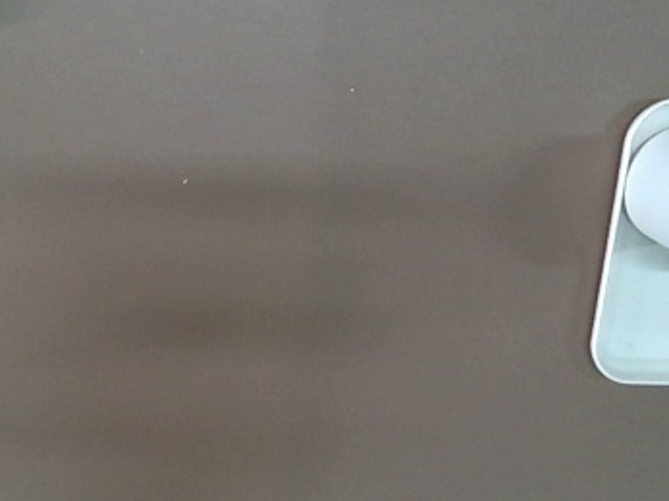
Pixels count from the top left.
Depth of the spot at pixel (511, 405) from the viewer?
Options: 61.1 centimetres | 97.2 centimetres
61.1 centimetres
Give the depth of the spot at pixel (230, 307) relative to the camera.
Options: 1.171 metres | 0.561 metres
0.561 metres
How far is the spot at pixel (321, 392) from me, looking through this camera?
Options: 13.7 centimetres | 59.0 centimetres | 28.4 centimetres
59.0 centimetres
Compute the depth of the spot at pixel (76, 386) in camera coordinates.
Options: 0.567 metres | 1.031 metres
0.567 metres
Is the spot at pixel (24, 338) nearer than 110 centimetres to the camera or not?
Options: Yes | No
Yes
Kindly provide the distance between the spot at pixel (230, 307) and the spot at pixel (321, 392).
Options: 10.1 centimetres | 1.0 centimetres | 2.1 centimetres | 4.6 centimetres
10.1 centimetres
